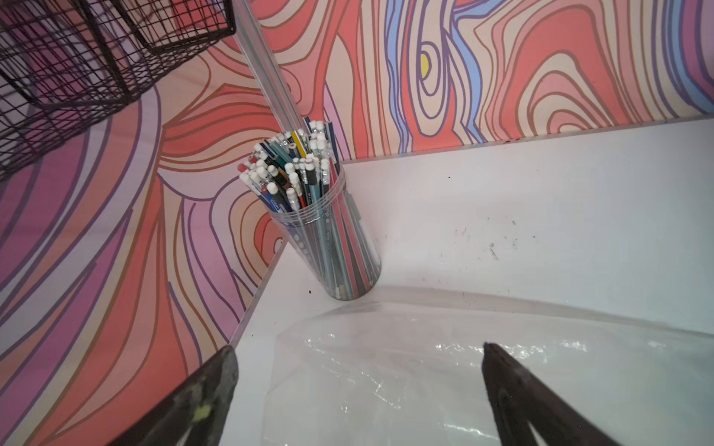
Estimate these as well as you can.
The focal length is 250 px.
1. How far is the surface at 101,278 from me, looking through this camera?
0.243m
2. Who is nearer to the camera, the surface at 467,275 or the surface at 228,396?
the surface at 228,396
3. For this photo, is the surface at 250,175 or the surface at 460,235 closer to the camera?
the surface at 250,175
4. Say which is more distant from the camera: the surface at 528,212 or the surface at 74,310.
the surface at 528,212
